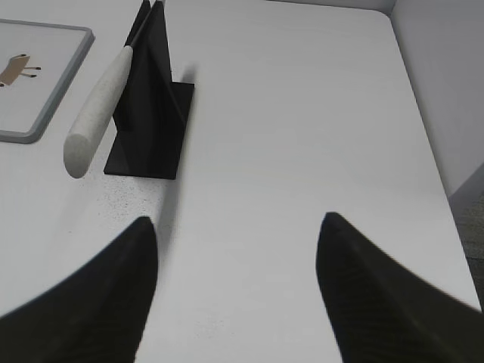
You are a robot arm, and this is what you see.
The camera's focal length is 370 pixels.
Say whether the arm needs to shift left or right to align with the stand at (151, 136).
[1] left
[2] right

[1]

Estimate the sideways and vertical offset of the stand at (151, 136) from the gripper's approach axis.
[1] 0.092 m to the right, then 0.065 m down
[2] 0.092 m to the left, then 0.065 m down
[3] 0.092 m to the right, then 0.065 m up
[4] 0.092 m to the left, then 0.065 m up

[2]

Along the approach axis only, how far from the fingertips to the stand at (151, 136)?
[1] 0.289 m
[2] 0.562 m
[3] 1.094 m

[1]

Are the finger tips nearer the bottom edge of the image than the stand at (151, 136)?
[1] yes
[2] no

[1]

